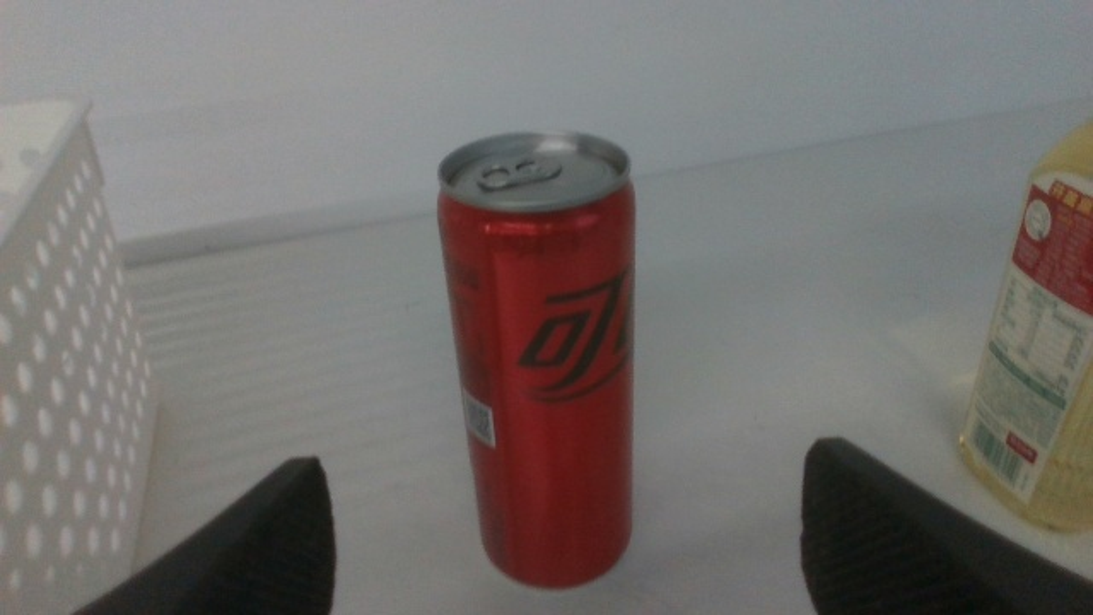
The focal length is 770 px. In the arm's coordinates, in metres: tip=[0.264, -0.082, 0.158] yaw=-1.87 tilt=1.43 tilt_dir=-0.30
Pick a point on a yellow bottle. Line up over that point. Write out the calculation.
Yellow bottle: pixel (1034, 369)
Going straight down, the gripper lands: below the picture
Gap right in the picture ~ 0.166 m
Gap up in the picture ~ 0.139 m
Picture right, in the arm's axes = (cos(yaw), sin(yaw)) = (cos(-1.87), sin(-1.87)) = (-0.295, -0.956)
Picture up, in the arm's axes = (-sin(yaw), cos(yaw)) = (0.956, -0.295)
Move = gap right * picture right + gap up * picture up = 0.166 * (-0.295, -0.956) + 0.139 * (0.956, -0.295) = (0.084, -0.200) m
Target = tip + move = (0.264, -0.082) + (0.084, -0.200) = (0.348, -0.282) m
Length of the move = sqrt(0.084**2 + (-0.200)**2) = 0.217 m
Lined up before moving (within 0.02 m)? 0.217 >= 0.02, so no
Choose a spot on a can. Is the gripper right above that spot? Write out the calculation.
Can: pixel (538, 369)
Going straight down, the gripper lands: below the picture
Gap right in the picture ~ -0.007 m
Gap up in the picture ~ 0.087 m
Picture right, in the arm's axes = (cos(yaw), sin(yaw)) = (cos(-1.87), sin(-1.87)) = (-0.295, -0.956)
Picture up, in the arm's axes = (-sin(yaw), cos(yaw)) = (0.956, -0.295)
Move = gap right * picture right + gap up * picture up = -0.007 * (-0.295, -0.956) + 0.087 * (0.956, -0.295) = (0.085, -0.019) m
Target = tip + move = (0.264, -0.082) + (0.085, -0.019) = (0.349, -0.101) m
Length of the move = sqrt(0.085**2 + (-0.019)**2) = 0.087 m
Lined up (within 0.02 m)? 0.087 >= 0.02, so no
